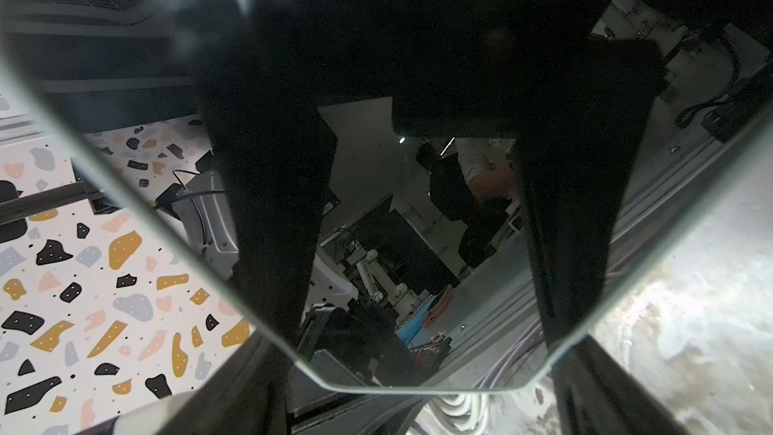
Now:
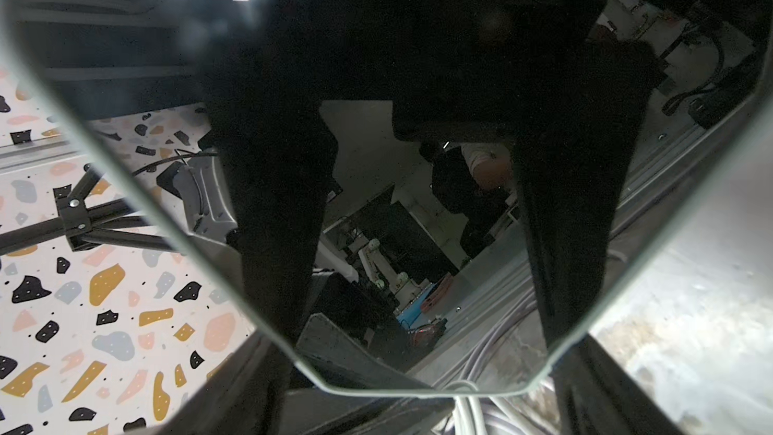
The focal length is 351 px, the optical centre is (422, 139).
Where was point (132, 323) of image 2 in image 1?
[150, 286]
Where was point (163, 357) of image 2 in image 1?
[180, 319]
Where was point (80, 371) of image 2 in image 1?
[102, 329]
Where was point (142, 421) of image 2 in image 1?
[162, 377]
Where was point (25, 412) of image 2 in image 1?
[54, 365]
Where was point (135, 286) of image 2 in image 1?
[152, 252]
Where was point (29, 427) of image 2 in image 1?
[58, 380]
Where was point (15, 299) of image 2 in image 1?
[39, 261]
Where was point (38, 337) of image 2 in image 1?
[62, 297]
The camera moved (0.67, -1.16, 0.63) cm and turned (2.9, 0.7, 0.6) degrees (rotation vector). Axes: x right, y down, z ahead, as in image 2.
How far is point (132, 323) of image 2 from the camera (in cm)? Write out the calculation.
In image 1: (150, 286)
Lens distortion: small, but non-square pixels can throw off triangulation
Estimated depth ≈ 61.2 cm
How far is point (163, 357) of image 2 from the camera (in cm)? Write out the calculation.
In image 1: (180, 319)
Lens distortion: small, but non-square pixels can throw off triangulation
Estimated depth ≈ 61.6 cm
